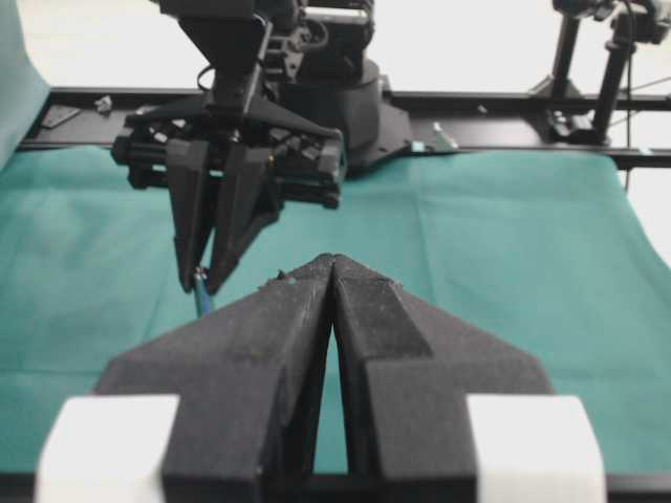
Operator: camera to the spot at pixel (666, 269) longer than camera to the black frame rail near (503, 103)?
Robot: no
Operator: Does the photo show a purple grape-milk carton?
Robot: no
